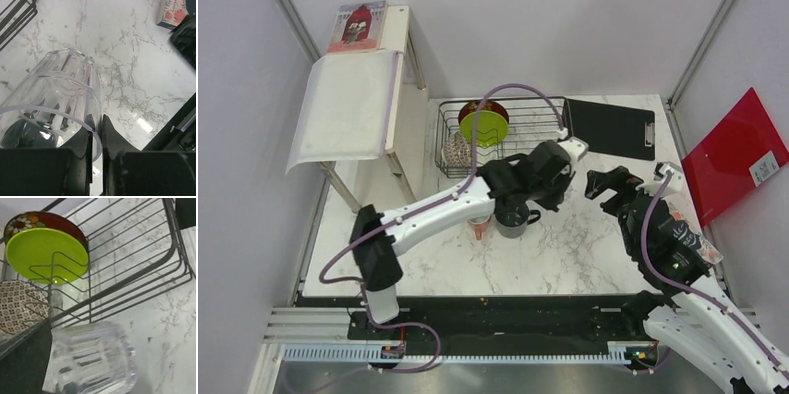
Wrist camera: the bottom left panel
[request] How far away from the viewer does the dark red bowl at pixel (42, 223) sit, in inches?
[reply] 20.7 inches
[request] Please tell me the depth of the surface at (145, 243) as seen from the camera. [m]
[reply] 0.534 metres
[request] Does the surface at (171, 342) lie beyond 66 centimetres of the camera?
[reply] No
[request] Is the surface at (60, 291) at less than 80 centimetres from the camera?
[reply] Yes
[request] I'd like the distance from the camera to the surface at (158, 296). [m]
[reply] 0.468 metres
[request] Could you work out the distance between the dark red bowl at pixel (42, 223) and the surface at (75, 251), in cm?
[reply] 7.4 centimetres
